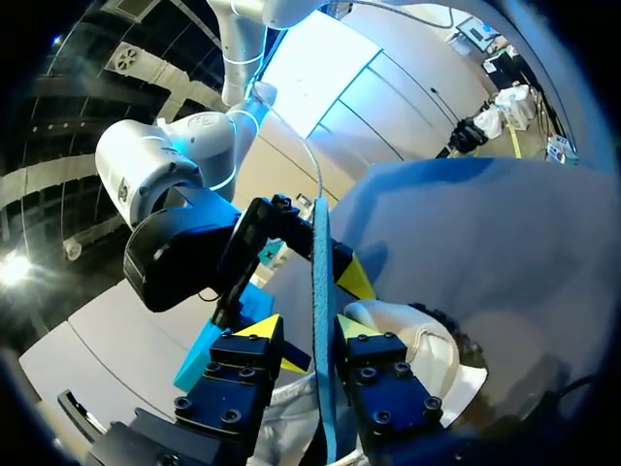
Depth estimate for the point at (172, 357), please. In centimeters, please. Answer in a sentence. The range from the camera to the point at (172, 357) is 140.8 centimeters.
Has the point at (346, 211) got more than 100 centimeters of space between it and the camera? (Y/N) N
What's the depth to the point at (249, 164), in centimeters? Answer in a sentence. In camera coordinates, the point at (249, 164) has a depth of 207.6 centimeters.
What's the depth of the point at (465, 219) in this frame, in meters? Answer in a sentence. The point at (465, 219) is at a depth of 0.217 meters.
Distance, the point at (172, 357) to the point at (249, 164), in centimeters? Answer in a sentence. In the real scene, the point at (172, 357) and the point at (249, 164) are separated by 218.2 centimeters, point to point.
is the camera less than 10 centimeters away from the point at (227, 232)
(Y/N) N
